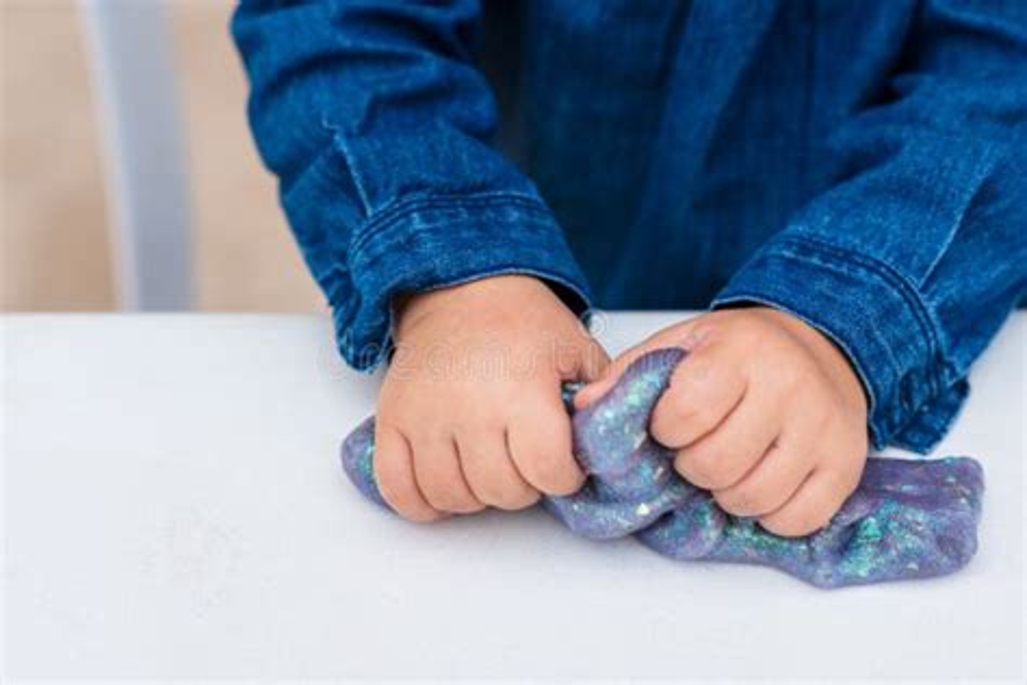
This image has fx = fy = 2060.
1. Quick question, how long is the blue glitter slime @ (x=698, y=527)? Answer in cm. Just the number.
18.4
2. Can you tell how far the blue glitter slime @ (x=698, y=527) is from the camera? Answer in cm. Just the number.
60.1
